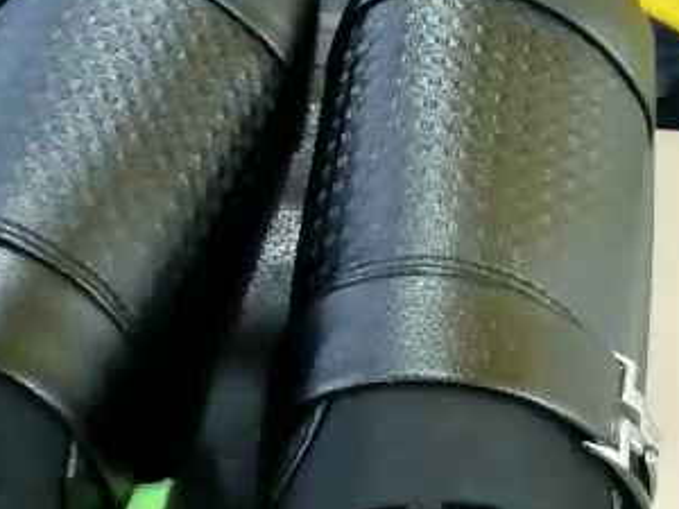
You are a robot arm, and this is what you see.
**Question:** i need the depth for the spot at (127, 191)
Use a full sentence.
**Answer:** The camera sees the spot at (127, 191) at a depth of 14.5 centimeters.

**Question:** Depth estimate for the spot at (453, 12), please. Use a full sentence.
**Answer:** The picture puts the spot at (453, 12) at a depth of 15.7 centimeters.

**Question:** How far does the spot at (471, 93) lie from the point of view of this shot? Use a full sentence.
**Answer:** The camera sees the spot at (471, 93) at a depth of 14.8 centimeters.

